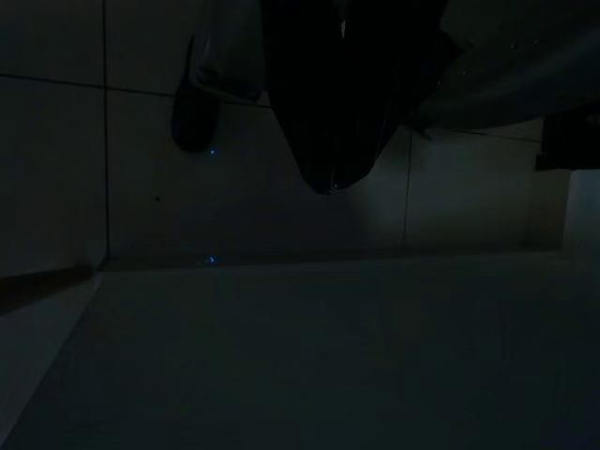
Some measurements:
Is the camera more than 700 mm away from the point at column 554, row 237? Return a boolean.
True
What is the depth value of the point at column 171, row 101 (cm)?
Somewhere near 60.1 cm.
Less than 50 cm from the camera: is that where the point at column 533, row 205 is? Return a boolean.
False
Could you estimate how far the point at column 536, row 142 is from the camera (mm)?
Roughly 853 mm from the viewpoint.
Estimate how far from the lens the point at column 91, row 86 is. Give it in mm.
Around 560 mm.
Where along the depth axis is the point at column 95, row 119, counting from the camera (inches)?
Somewhere near 22.4 in.
